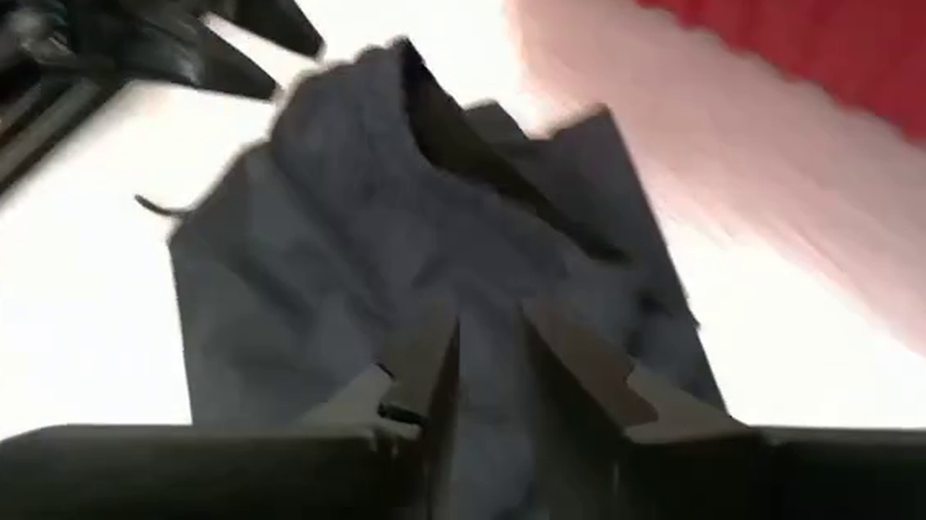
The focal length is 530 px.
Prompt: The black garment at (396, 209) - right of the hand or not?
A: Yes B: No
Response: B

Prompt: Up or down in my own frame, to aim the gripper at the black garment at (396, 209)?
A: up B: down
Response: B

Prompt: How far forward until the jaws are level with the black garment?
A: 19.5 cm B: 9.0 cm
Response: A

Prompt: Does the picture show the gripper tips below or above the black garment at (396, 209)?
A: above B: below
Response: B

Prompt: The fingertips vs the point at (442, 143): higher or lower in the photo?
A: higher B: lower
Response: B

